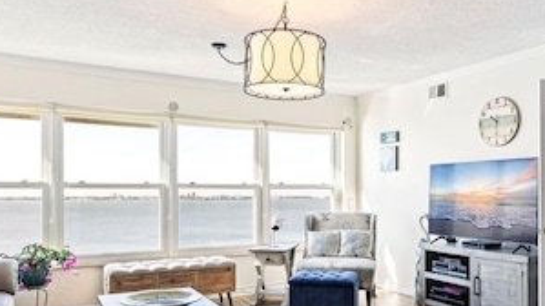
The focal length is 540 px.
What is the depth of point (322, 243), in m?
5.658
